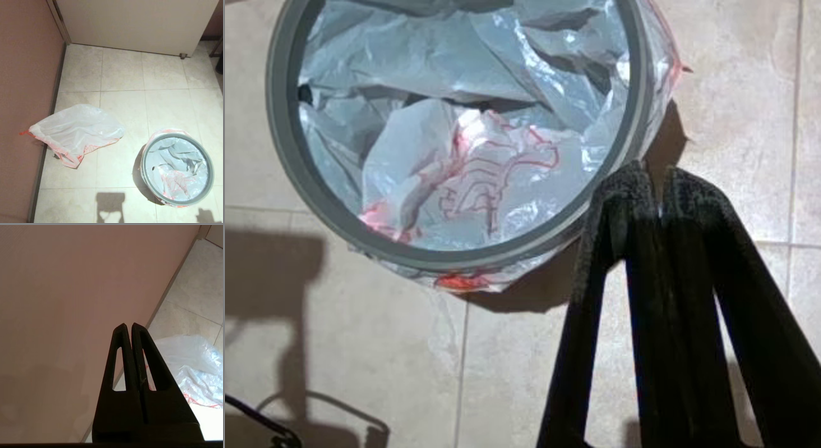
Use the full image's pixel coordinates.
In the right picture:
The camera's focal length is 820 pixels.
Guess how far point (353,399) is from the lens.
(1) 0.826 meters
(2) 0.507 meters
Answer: 1
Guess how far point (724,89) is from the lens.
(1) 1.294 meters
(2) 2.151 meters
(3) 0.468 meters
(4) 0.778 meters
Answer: 4
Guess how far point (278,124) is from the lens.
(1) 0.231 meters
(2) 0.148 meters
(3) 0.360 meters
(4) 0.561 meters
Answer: 4
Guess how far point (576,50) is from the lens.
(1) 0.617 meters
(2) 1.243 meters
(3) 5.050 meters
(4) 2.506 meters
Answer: 1
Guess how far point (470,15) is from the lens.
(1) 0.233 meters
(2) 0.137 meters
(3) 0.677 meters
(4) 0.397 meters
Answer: 3
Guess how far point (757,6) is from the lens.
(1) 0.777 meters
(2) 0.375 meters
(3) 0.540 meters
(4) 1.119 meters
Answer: 1
